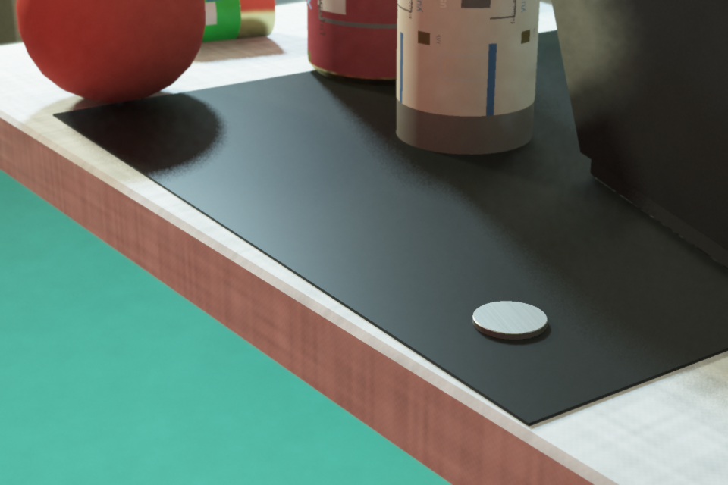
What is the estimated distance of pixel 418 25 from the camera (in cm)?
46.4

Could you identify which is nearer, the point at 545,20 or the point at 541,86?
the point at 541,86

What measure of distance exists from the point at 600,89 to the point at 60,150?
8.21 inches

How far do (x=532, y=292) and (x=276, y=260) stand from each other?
79mm

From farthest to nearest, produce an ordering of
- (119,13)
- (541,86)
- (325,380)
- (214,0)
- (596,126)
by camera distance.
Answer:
(214,0) > (541,86) > (119,13) > (596,126) > (325,380)

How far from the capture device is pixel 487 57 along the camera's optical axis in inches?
18.15

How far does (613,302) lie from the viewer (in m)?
0.354

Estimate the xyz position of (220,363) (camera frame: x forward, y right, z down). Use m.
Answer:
(1.939, -0.222, 0.187)

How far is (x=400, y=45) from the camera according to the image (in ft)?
1.572

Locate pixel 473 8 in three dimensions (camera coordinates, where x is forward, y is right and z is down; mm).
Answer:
(454, 40, -85)

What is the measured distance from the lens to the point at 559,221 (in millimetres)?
411

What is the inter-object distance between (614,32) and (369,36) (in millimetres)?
182

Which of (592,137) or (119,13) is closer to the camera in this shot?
(592,137)

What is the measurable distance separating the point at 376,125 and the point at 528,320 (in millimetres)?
188

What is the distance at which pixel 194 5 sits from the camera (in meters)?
0.519

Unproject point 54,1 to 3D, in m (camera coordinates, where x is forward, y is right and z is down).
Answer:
(0.498, -0.123, -0.096)

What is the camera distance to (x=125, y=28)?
0.498 m

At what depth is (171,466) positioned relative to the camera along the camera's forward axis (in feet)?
5.481

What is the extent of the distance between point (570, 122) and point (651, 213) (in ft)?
0.362

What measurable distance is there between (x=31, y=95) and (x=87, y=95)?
0.043 m

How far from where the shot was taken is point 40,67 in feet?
1.709

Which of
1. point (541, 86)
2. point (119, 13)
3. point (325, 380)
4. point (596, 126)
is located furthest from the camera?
point (541, 86)

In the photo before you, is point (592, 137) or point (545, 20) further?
point (545, 20)
